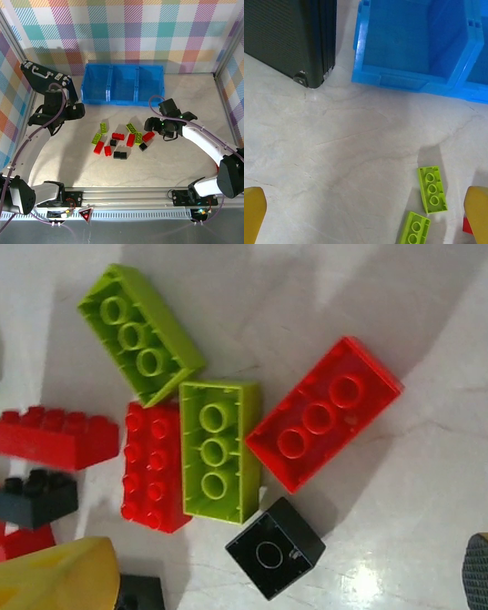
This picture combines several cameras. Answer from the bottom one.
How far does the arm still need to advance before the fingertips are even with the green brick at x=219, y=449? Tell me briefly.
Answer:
Roughly 4.2 inches.
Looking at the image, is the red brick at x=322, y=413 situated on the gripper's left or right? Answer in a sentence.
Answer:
I'm going with right.
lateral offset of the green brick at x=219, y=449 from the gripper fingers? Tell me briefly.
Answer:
1.3 inches to the left.
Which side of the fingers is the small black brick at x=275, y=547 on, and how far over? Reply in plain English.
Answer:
0.2 inches to the left to line up with the small black brick at x=275, y=547.
